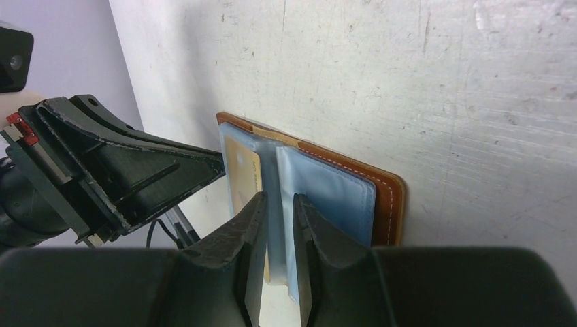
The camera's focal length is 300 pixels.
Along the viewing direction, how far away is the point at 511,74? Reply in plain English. From where the picture was taken, the point at 511,74 is about 67 mm away.
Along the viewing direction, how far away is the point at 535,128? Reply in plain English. From where the picture was taken, the point at 535,128 is about 66 mm away.
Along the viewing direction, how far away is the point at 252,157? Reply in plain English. From where the picture was taken, the point at 252,157 is about 161 mm away.
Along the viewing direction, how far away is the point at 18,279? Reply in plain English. From where the picture was taken, the point at 18,279 is about 31 mm away.
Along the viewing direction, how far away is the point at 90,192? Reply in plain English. From where the picture was taken, the point at 90,192 is about 194 mm away.
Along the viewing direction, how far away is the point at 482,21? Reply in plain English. From where the picture was taken, the point at 482,21 is about 68 mm away.
